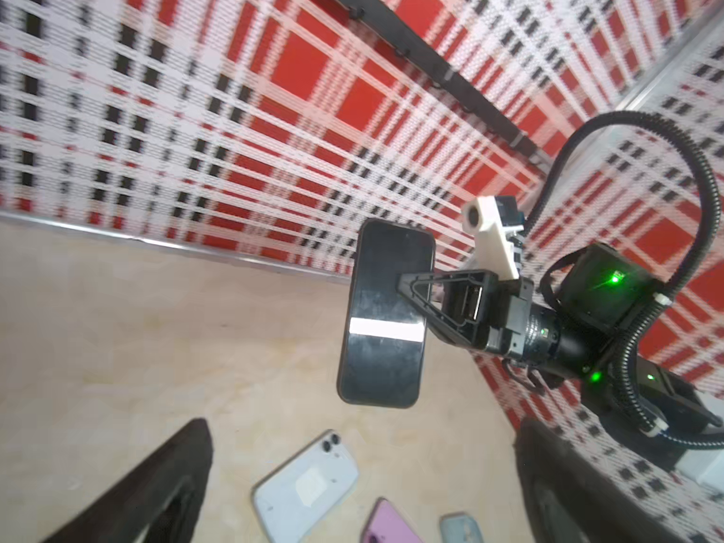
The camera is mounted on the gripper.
Q1. If this image were rotated 180 degrees, which side of the white phone at (304, 488) would the gripper be on, right or left?
1: left
2: right
A1. 1

Q2. Would a camera move just long enough to touch the white phone at (304, 488) be too short to touch the dark phone at (380, 367)?
1: yes
2: no
A2. 2

Q3. In the camera view, is neither 'the gripper is left of the white phone at (304, 488)' nor 'the white phone at (304, 488) is right of the gripper' false?
1: yes
2: no
A3. 2

